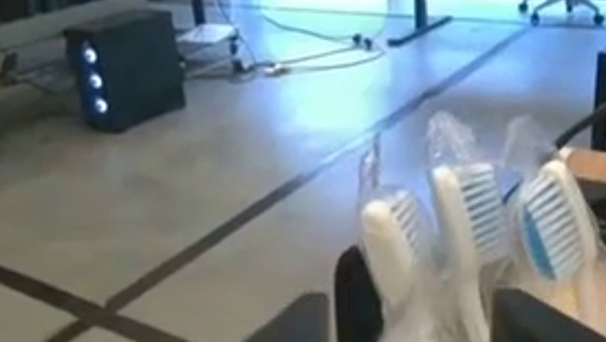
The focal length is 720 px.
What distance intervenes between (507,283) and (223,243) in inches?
85.69

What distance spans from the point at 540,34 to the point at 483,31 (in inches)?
15.38

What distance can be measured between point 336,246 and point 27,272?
0.974m

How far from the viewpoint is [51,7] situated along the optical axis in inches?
134.29

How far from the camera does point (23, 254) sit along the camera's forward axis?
241.4 cm

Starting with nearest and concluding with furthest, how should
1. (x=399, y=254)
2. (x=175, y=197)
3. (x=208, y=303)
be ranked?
(x=399, y=254) < (x=208, y=303) < (x=175, y=197)

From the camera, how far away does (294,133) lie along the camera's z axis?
3.186 metres

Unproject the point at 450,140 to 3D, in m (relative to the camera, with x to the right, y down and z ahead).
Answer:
(0.039, -0.008, 0.186)

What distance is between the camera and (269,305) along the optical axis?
1.982 metres

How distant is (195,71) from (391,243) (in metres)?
4.150

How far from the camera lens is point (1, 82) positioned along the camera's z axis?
11.340 ft

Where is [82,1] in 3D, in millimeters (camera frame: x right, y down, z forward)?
(-1040, -804, 3497)

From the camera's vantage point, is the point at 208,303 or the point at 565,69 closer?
the point at 208,303

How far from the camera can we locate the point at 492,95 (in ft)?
10.786

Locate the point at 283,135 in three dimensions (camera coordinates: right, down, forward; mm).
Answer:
(-81, -153, 3173)

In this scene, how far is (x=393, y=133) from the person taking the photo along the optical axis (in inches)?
119.74

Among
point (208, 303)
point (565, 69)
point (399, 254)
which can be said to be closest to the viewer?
point (399, 254)

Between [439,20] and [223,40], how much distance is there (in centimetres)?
143.1

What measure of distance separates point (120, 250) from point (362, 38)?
247.1cm

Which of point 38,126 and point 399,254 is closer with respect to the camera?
point 399,254

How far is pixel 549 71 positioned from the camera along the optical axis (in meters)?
3.500

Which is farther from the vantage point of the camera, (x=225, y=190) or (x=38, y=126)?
(x=38, y=126)

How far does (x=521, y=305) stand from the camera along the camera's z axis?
0.315ft
